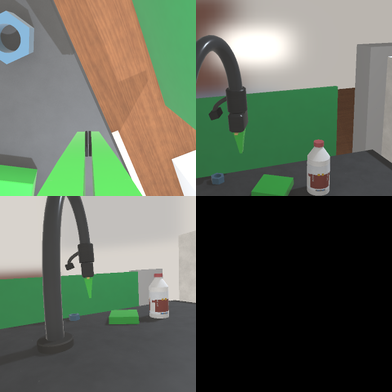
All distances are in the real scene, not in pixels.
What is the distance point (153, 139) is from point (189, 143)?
0.819 feet

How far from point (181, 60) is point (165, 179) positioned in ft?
3.211

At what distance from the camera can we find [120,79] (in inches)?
45.58

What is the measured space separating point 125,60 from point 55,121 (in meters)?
0.962

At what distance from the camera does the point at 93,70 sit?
3.685 ft

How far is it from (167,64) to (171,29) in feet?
0.698

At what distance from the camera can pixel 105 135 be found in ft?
0.749

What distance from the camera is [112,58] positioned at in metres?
1.114

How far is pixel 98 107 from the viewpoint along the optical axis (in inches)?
8.56

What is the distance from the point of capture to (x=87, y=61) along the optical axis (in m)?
1.104

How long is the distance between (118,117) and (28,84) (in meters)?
1.061

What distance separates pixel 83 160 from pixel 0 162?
173 mm

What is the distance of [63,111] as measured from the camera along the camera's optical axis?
0.700 ft

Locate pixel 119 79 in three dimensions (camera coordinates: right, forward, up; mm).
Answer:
(123, 1157, 109)

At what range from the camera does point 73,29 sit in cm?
104.3

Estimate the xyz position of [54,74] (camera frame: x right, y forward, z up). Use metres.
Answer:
(-0.044, 0.200, 0.024)

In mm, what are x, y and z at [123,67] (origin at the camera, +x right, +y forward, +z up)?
(144, 1137, 174)

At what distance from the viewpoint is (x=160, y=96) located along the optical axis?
1.218 m
